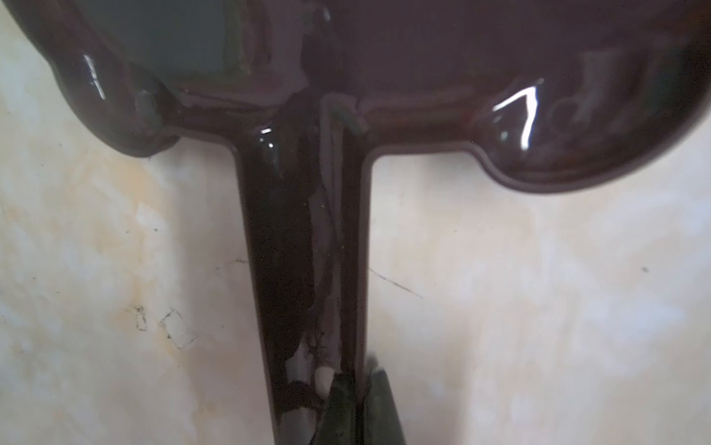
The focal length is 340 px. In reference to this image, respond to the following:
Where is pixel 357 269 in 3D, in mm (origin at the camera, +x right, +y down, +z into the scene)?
(1, 11, 88)

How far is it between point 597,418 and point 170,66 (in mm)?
138

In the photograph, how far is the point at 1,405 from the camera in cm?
16.3

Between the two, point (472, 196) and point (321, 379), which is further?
point (321, 379)

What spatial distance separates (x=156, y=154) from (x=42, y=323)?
0.315 ft

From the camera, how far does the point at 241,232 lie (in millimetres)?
97

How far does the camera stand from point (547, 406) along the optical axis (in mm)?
94

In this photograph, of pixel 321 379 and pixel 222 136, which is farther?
pixel 321 379

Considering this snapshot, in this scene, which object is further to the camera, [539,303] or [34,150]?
[34,150]

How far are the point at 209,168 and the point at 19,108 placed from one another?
0.066 m

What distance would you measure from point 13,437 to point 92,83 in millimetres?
188

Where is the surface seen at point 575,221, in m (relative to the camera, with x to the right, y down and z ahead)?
(0.050, 0.000, 0.076)

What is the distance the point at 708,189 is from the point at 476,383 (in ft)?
0.222

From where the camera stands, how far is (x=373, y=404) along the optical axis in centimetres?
8.1

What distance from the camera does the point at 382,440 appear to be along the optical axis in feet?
0.234

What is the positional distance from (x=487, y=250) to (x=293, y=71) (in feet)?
0.198

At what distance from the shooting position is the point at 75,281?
0.122 m

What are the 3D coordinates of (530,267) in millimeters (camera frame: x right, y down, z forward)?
(42, 10, 82)

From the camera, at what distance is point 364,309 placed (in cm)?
9.5

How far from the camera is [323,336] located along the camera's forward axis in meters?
0.098

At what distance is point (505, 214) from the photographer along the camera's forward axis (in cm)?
7.9
